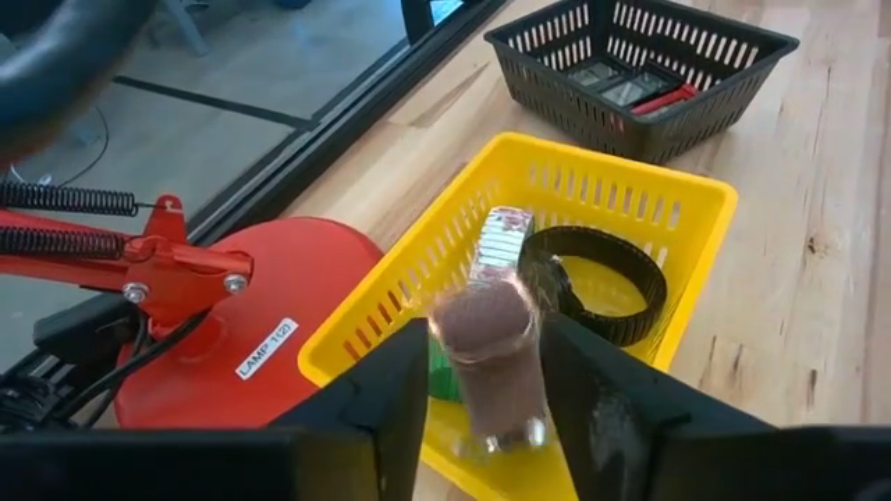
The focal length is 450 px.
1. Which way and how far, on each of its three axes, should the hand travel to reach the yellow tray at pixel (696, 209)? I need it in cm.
9.5cm right; 0.8cm up; 9.0cm forward
